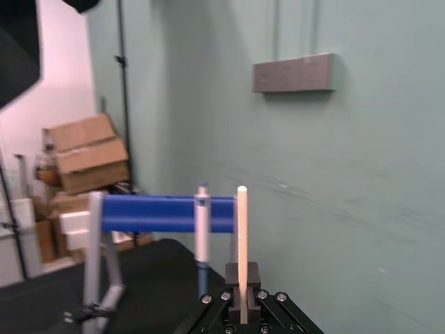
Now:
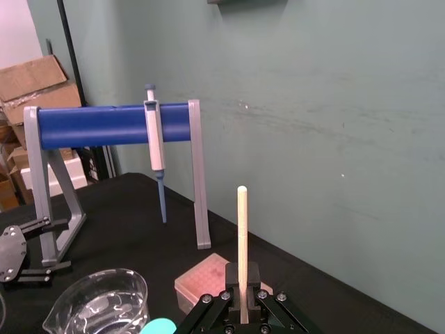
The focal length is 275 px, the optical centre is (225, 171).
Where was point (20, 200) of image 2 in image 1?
[53, 243]
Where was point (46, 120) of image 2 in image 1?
[109, 206]
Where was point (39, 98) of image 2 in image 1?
[89, 151]
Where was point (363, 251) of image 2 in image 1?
out of view
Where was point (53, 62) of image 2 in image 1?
[106, 120]
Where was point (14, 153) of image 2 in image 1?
[58, 198]
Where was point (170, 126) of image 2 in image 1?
[215, 219]
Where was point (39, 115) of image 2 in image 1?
[104, 201]
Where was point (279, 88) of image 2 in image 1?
[317, 175]
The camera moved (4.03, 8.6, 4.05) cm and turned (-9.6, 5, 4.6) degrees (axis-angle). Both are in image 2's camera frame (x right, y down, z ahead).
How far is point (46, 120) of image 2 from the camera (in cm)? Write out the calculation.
Match in image 1: (109, 206)
Lens distortion: small
With the camera's turn undone = (109, 206) rotated by (9.6, -5, -4.6) degrees = (82, 171)
Shift in y = 171 - 120 = 51 px
Pixels from centre = 171 - 171 = 0 px
Depth = (focal length * move down - pixels from centre * move ahead) / shift = (275 * 8.6 - 0 * 4.05) / 51 = (2365 - 0) / 51 = 2365 / 51 = 46.4 cm
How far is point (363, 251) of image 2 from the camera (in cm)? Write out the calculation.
Match in image 1: out of view, so can't triangulate
Estimated depth: about 71.1 cm
